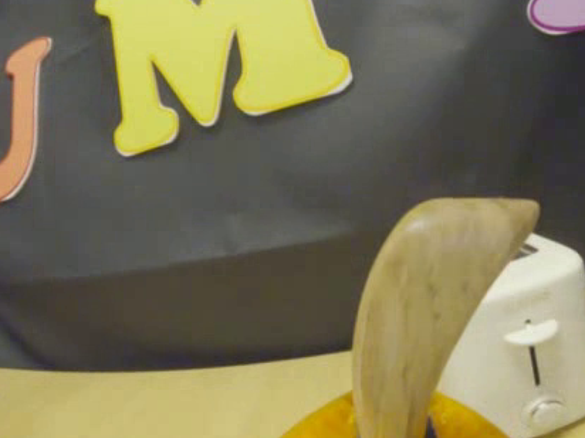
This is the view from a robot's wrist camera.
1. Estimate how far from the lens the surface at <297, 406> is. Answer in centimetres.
46.8 centimetres.
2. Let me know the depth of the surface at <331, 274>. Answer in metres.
0.562 metres.
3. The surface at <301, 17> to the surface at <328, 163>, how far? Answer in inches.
8.0 inches.
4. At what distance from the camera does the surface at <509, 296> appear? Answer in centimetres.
27.4 centimetres.
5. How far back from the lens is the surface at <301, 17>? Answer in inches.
20.2 inches.
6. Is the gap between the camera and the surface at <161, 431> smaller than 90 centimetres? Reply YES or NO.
YES.
